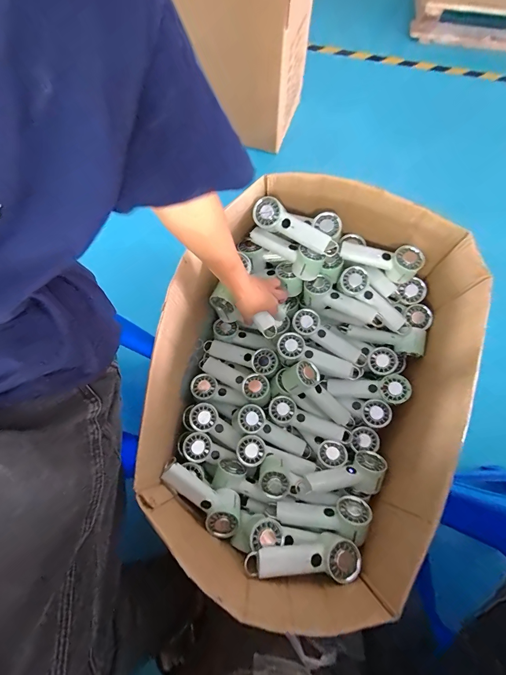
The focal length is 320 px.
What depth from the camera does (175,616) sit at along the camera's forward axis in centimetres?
68.8

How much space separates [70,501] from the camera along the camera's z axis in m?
0.31

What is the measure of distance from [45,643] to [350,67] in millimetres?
2167

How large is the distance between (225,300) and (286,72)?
821mm

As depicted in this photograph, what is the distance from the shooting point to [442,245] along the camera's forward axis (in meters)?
0.64

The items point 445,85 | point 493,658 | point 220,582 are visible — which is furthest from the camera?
point 445,85

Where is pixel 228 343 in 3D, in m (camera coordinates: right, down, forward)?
(-0.062, 0.016, 0.802)

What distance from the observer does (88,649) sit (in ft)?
1.16

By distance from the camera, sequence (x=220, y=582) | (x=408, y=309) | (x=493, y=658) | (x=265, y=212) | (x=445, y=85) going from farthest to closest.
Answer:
(x=445, y=85)
(x=408, y=309)
(x=265, y=212)
(x=220, y=582)
(x=493, y=658)

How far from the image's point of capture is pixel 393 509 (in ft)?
1.94

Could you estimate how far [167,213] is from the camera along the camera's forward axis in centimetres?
42.9

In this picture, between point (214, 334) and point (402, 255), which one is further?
point (214, 334)

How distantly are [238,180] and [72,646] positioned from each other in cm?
53.5

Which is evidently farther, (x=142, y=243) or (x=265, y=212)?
(x=265, y=212)

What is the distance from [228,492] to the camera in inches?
25.15

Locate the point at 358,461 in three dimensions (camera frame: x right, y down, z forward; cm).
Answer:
(22.0, 25.8, 66.7)

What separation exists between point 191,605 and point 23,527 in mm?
580

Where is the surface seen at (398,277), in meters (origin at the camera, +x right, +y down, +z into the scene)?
(0.328, -0.134, 0.722)

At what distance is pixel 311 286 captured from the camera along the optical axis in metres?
0.73

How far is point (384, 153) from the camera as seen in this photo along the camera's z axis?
2.13 meters

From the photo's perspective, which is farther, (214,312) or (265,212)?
(214,312)

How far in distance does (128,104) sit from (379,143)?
2.33m

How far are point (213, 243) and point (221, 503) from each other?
1.559 feet
